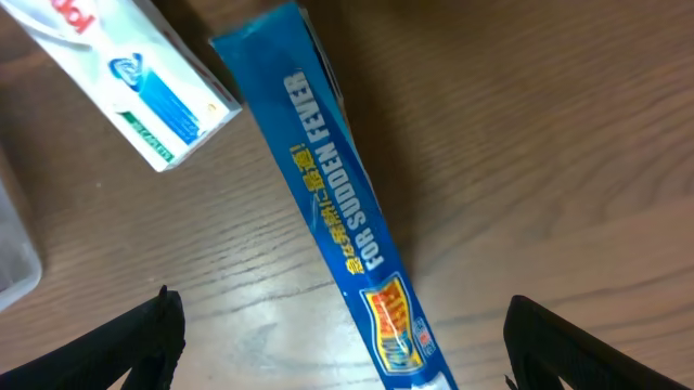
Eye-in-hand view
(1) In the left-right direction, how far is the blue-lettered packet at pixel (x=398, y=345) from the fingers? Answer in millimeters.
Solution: right 17
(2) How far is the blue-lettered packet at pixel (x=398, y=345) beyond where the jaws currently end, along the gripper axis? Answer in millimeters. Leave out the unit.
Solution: 9
